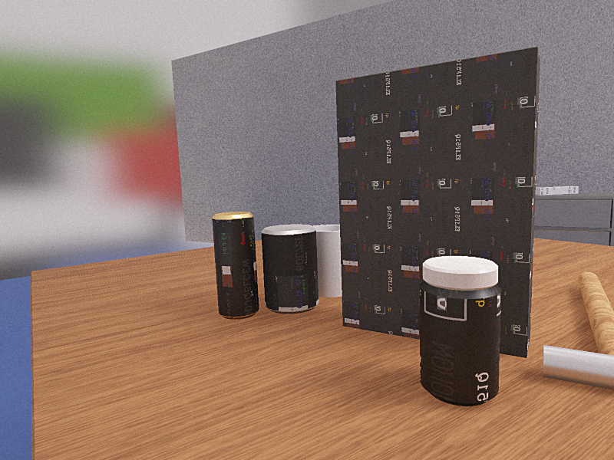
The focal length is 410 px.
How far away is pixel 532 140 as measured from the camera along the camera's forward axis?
361 millimetres

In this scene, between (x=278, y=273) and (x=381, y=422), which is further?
(x=278, y=273)

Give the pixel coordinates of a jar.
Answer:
(460, 330)

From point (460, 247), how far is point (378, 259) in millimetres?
87

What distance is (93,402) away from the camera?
34.1 centimetres

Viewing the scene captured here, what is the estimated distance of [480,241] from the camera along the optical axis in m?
0.394

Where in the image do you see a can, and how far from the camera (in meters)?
(290, 268), 0.524 meters

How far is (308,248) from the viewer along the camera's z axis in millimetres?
531

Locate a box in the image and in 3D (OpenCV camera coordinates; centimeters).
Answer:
[437, 185], at (13.0, -4.4, 40.8)

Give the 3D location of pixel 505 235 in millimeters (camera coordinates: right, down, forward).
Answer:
(185, 5, 382)

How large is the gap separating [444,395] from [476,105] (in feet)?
0.839

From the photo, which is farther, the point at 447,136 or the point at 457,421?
the point at 447,136

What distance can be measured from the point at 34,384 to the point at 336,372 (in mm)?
276

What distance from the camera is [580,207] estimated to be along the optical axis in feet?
6.189

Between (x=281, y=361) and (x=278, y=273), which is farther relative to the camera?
(x=278, y=273)

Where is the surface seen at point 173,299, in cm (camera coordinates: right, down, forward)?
(-20.3, 10.5, 62.3)

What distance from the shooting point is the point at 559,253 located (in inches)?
32.92

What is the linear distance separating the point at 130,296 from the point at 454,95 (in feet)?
1.788

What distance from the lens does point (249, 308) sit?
525 mm

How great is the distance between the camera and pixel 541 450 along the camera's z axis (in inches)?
10.31
